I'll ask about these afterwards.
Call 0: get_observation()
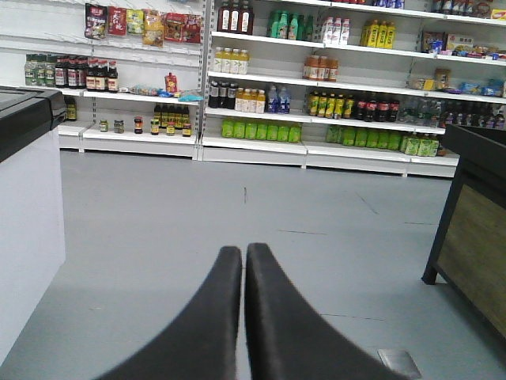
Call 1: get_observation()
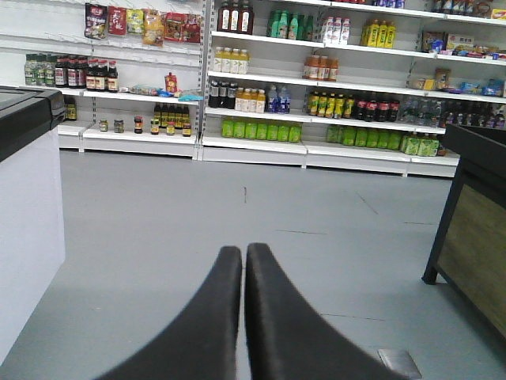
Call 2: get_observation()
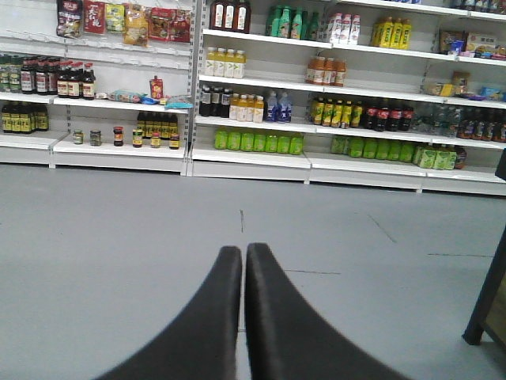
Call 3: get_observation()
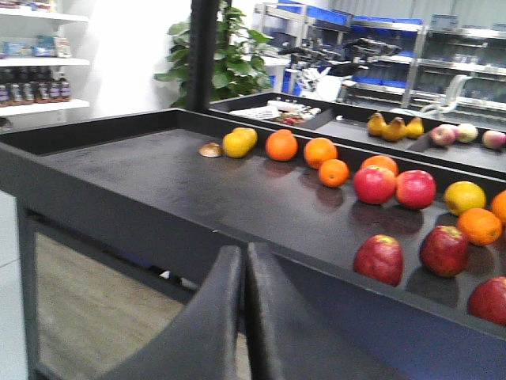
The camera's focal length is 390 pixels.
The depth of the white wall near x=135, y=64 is 2.84 m.
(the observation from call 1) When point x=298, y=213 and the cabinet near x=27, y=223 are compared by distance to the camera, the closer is the cabinet near x=27, y=223.
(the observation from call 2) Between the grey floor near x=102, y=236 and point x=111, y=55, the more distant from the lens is point x=111, y=55.
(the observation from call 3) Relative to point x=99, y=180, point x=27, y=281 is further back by 0.30 m.
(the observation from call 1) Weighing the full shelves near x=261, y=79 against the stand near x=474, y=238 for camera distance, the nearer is the stand.
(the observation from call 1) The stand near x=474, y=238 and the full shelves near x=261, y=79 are 1.97 m apart.
